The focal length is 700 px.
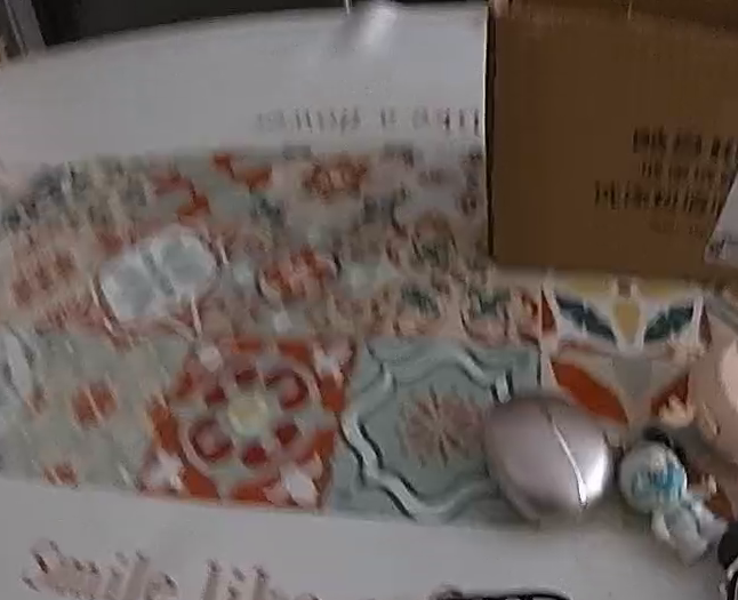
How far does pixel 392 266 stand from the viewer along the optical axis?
403mm

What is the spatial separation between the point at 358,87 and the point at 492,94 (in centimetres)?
28.8

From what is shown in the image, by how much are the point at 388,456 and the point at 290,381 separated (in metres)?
0.069

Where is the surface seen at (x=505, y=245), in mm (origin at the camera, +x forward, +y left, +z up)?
(374, -73, 30)

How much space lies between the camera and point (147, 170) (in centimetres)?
52.9

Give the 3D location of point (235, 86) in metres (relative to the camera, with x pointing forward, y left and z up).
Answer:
(0.621, 0.124, 0.198)

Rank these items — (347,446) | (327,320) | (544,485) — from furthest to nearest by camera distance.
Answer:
(327,320) → (347,446) → (544,485)

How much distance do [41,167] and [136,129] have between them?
0.091 meters

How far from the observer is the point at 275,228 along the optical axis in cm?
44.5

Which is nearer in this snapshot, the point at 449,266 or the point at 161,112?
the point at 449,266

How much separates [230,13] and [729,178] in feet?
2.184

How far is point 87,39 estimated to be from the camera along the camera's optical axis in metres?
0.851

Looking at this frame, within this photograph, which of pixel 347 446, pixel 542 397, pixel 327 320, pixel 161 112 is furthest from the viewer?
pixel 161 112

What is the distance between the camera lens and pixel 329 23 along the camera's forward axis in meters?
0.712

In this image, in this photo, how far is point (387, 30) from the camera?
678 mm

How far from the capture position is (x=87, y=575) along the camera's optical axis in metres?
0.282

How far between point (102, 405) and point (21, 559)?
0.094 meters

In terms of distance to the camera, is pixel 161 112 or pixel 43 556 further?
pixel 161 112

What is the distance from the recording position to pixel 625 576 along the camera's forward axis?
0.251m

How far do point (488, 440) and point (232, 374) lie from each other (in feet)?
0.472

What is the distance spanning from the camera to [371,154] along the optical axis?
499 millimetres

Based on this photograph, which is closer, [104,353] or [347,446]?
[347,446]

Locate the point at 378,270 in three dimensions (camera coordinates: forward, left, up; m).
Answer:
(0.403, -0.005, 0.017)
